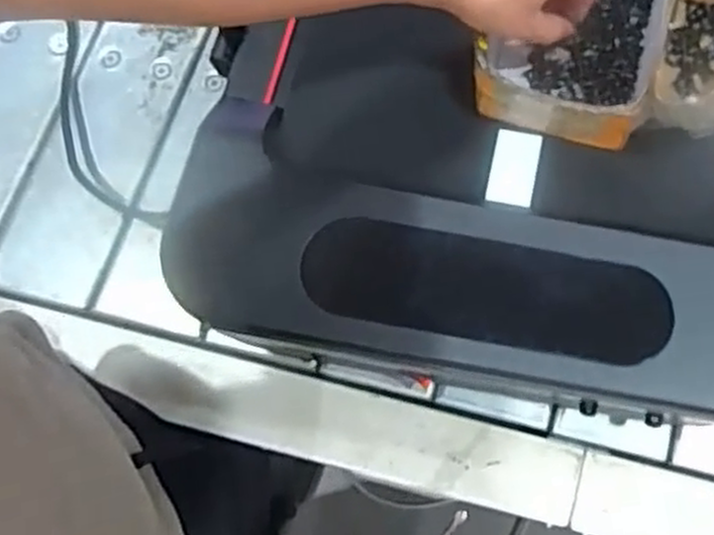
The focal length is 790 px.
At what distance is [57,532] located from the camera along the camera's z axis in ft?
1.262

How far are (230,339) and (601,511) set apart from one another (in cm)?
34.5

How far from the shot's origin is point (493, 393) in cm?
66.2

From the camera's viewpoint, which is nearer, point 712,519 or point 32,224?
point 712,519

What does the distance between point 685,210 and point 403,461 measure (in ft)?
1.012

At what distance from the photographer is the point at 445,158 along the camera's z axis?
0.633 meters

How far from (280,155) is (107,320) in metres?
0.220

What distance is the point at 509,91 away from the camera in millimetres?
572

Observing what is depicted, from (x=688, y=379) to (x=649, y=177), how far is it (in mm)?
174

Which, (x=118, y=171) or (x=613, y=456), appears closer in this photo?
(x=613, y=456)

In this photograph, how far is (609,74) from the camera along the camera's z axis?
2.040 feet

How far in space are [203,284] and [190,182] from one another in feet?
0.286

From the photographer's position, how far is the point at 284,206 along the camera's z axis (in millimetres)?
629

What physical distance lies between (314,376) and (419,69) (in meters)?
0.275

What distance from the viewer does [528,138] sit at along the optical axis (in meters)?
0.632

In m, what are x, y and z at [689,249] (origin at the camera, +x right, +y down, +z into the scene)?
(0.246, -0.012, 0.548)

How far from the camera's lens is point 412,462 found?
2.174ft

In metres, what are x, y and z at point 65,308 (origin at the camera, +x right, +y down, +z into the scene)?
(-0.240, 0.032, 0.757)

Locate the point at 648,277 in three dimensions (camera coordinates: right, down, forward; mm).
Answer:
(213, 8, 549)

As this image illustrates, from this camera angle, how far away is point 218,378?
2.346 feet

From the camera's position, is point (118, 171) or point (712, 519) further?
point (118, 171)
